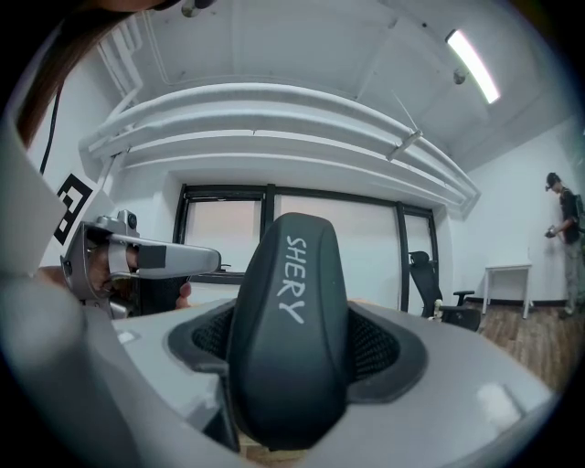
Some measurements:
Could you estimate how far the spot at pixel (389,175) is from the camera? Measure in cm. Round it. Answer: around 131 centimeters
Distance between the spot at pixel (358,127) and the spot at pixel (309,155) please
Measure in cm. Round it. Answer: around 48 centimeters
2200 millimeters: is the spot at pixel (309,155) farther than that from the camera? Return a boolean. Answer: false
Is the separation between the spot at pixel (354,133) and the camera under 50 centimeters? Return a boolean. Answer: false
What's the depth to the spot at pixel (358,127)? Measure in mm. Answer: around 859 millimeters
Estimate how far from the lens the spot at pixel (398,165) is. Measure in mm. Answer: around 1200 millimeters
